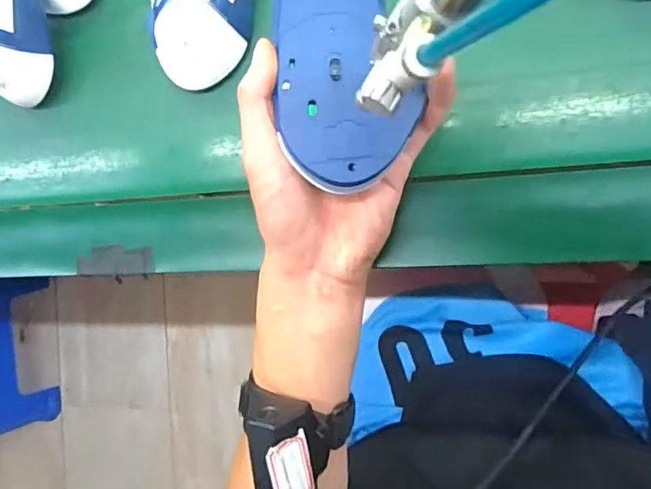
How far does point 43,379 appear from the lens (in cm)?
128.4

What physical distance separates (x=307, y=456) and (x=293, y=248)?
0.110 metres

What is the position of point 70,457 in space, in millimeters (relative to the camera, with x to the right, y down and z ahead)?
(-677, 565, 1296)

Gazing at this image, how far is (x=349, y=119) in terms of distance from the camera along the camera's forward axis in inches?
10.33

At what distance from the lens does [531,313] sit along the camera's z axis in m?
0.568

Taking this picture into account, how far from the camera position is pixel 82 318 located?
4.095ft

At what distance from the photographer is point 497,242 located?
0.312m

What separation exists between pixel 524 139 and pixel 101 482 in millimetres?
1388

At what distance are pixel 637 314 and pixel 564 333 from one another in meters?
0.060

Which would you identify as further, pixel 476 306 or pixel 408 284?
pixel 408 284

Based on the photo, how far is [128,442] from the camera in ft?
4.191

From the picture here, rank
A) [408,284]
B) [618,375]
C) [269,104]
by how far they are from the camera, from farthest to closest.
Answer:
[408,284], [618,375], [269,104]

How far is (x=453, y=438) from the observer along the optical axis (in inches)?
17.02

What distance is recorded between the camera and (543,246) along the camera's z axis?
302mm

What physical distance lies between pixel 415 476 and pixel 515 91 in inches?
11.26

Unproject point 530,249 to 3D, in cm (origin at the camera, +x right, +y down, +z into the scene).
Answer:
(11.3, 0.2, 30.5)

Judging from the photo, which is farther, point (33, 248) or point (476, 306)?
point (476, 306)

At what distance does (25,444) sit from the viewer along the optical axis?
128.4 centimetres

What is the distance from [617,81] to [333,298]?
0.198 metres

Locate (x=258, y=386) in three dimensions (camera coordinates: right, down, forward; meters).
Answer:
(-0.043, 0.087, 0.317)

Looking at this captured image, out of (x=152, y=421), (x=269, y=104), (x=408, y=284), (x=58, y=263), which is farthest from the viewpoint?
(x=152, y=421)

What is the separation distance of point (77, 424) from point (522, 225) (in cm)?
133.6

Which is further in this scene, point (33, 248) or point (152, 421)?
point (152, 421)
